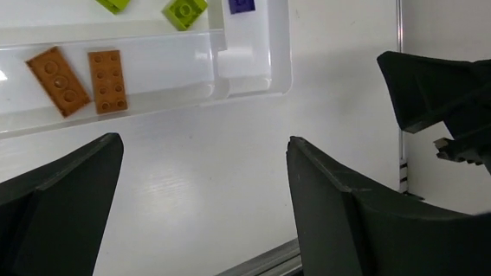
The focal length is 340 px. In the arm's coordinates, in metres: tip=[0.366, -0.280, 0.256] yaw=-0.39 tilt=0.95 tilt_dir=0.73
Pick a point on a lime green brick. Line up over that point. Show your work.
Lime green brick: pixel (188, 4)
Spot straight below the gripper: (91, 108)
Error right in the picture: about 0.102 m
Error up in the picture: about 0.115 m
Picture right, in the arm's axes = (cos(yaw), sin(yaw)) = (cos(-0.39), sin(-0.39)) = (0.925, -0.380)
Picture up, in the arm's axes = (-sin(yaw), cos(yaw)) = (0.380, 0.925)
Move = error right * picture right + error up * picture up = 0.102 * (0.925, -0.380) + 0.115 * (0.380, 0.925) = (0.138, 0.068) m
New position = tip + move = (0.366, -0.280) + (0.138, 0.068) = (0.504, -0.212) m
Distance to move = sqrt(0.138^2 + 0.068^2) = 0.154 m
Lined up before the move (within 0.02 m)? 0.154 >= 0.02, so no
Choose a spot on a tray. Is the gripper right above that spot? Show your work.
Tray: pixel (15, 0)
Spot straight below the gripper: (91, 108)
Error right in the picture: about -0.067 m
Error up in the picture: about 0.103 m
Picture right, in the arm's axes = (cos(yaw), sin(yaw)) = (cos(-0.39), sin(-0.39)) = (0.925, -0.380)
Picture up, in the arm's axes = (-sin(yaw), cos(yaw)) = (0.380, 0.925)
Move = error right * picture right + error up * picture up = -0.067 * (0.925, -0.380) + 0.103 * (0.380, 0.925) = (-0.023, 0.121) m
New position = tip + move = (0.366, -0.280) + (-0.023, 0.121) = (0.343, -0.159) m
Distance to move = sqrt((-0.023)^2 + 0.121^2) = 0.123 m
Lined up (within 0.02 m)? 0.123 >= 0.02, so no
